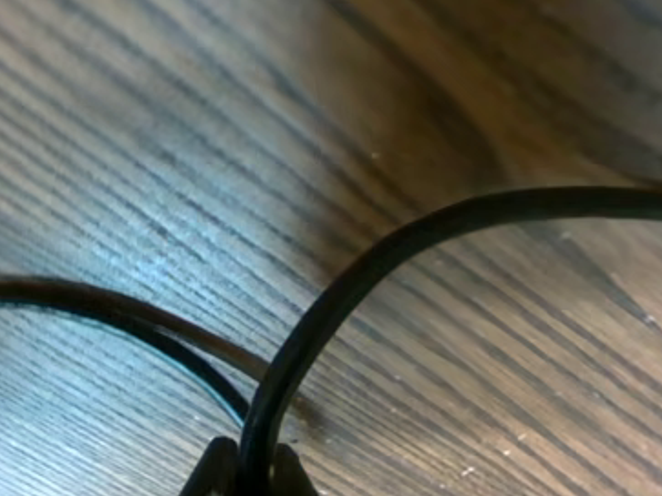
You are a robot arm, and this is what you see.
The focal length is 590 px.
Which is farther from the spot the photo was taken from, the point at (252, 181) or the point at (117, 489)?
the point at (117, 489)

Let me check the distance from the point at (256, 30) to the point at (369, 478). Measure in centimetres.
10.2 cm

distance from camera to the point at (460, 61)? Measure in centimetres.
9.2 cm

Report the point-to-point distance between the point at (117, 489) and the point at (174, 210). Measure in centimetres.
8.5 cm

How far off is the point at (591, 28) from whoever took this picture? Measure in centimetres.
8.9 cm

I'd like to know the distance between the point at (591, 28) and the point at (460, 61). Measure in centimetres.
1.8 cm

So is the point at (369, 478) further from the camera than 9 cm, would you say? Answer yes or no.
yes

